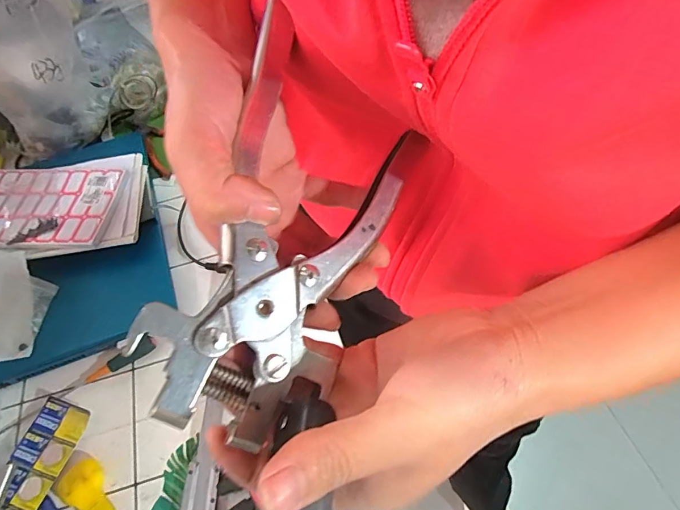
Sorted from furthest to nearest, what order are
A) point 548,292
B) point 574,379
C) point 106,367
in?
point 106,367
point 548,292
point 574,379

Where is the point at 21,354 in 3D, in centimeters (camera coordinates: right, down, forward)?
(-33.6, 10.4, 42.7)

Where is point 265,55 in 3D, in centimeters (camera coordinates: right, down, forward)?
(-3.4, -9.2, 18.9)

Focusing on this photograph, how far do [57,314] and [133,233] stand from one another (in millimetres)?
118

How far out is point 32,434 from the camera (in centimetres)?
39.1

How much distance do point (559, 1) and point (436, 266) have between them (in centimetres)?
16.1

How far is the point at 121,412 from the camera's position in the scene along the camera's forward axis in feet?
1.37

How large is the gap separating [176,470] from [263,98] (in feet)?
1.17

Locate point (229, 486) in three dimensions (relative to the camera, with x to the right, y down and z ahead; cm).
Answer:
(-9.8, 20.4, 37.3)

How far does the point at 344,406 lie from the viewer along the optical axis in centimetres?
17.8

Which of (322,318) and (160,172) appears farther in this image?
(160,172)

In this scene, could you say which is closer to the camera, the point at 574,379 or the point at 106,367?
the point at 574,379

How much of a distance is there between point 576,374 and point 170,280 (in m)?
0.44

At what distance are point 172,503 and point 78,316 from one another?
0.22 metres

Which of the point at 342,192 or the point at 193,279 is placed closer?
the point at 342,192

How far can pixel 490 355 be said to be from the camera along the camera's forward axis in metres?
0.15

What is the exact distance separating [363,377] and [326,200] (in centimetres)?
9.4

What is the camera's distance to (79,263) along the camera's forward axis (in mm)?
467

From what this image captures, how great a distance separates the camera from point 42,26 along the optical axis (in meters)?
0.51

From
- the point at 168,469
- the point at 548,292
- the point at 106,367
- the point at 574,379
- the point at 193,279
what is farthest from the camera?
the point at 193,279

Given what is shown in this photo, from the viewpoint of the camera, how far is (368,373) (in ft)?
0.62

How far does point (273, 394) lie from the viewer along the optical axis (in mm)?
167

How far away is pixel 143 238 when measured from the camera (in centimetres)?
49.2
